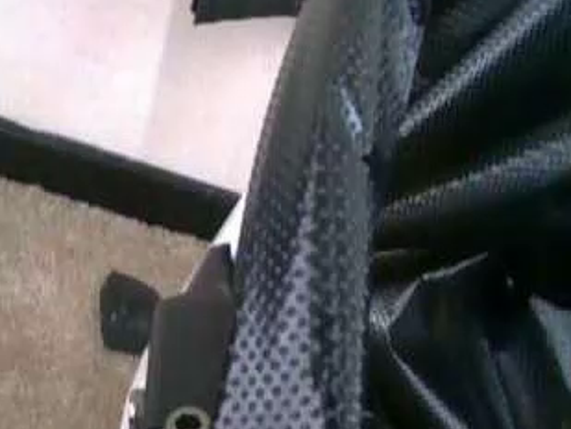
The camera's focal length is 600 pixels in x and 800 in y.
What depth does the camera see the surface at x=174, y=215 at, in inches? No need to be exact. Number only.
22
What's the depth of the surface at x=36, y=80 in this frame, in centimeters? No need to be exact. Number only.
46
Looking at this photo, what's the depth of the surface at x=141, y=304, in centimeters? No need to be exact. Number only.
51
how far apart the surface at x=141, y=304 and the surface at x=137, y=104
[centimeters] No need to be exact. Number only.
13
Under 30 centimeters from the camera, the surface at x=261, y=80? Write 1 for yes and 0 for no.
0
